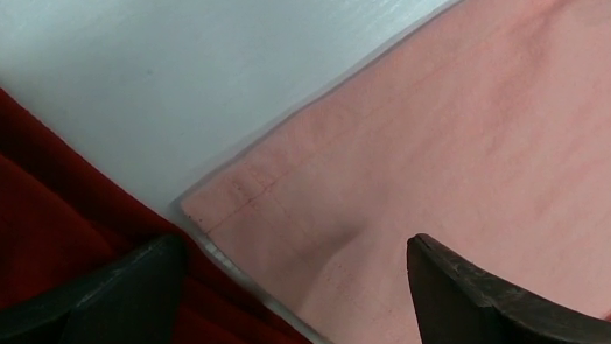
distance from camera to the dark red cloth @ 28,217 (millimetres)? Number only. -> 122
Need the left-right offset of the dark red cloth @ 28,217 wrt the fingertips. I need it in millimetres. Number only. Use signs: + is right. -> -71
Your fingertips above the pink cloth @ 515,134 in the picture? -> No
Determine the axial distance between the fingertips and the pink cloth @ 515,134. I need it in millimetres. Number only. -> 38
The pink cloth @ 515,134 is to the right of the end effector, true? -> Yes
